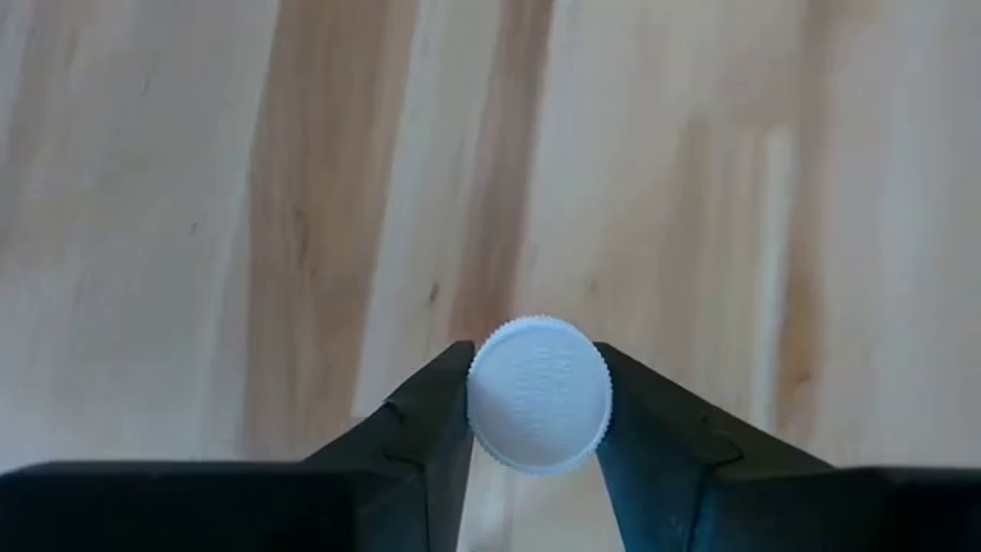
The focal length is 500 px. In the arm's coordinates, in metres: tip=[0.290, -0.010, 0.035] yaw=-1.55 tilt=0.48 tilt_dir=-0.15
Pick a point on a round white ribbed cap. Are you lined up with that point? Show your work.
Round white ribbed cap: at (540, 393)
Going straight down, the gripper lands at: (539, 366)
Gap right in the image ≈ -0.005 m
Gap up in the image ≈ -0.003 m
Image right, in the arm's axes = (cos(yaw), sin(yaw)) = (cos(-1.55), sin(-1.55)) = (0.021, -1.000)
Image up, in the arm's axes = (-sin(yaw), cos(yaw)) = (1.000, 0.021)
Move = gap right · image right + gap up · image up = -0.005 · (0.021, -1.000) + (-0.003) · (1.000, 0.021) = (-0.003, 0.005) m
Goal = tip + move = (0.290, -0.010) + (-0.003, 0.005) = (0.287, -0.005) m
Distance to move = √((-0.003)² + 0.005²) = 0.006 m
Lined up (within 0.02 m)? 0.006 < 0.02, so yes
